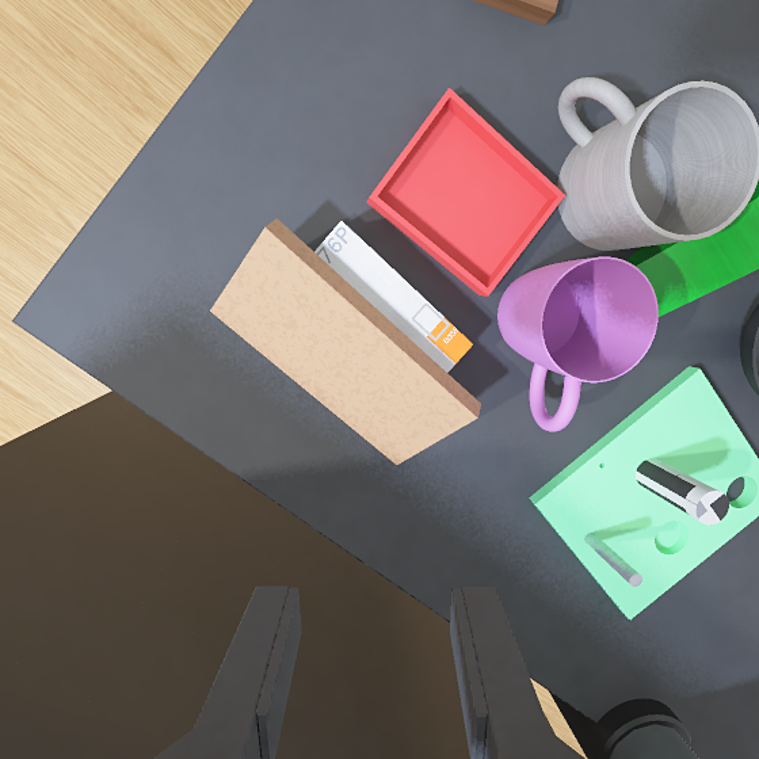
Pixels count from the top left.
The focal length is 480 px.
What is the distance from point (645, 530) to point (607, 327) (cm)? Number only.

17.9

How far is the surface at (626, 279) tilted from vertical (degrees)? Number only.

1

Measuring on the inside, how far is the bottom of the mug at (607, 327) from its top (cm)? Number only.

7.8

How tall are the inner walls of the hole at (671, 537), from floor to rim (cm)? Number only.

0.8

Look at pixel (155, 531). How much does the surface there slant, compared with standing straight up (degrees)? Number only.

0

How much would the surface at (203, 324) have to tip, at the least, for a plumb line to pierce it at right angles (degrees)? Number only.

0

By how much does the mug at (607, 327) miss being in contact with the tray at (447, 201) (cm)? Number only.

1.1

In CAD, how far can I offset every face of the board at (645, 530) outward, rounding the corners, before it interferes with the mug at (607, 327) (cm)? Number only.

6.5

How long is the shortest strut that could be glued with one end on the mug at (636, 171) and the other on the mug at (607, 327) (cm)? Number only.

2.3

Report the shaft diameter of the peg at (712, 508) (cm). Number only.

2.4

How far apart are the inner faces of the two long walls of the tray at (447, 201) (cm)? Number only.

7.7

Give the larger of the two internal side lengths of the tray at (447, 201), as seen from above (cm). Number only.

9.6

